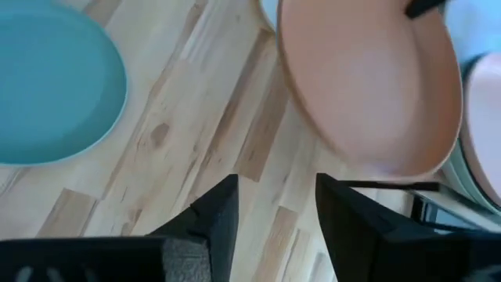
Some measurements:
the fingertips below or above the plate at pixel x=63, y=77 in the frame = below
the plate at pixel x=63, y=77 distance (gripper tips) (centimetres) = 31.4
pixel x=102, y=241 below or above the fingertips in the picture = below
